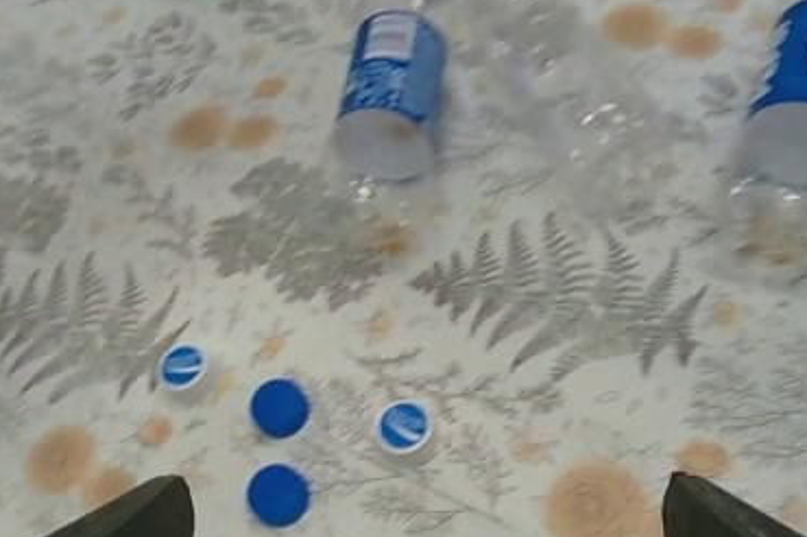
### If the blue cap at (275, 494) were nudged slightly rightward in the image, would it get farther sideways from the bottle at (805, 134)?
no

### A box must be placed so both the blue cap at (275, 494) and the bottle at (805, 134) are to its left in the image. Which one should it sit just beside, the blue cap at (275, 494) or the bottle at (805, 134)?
the bottle

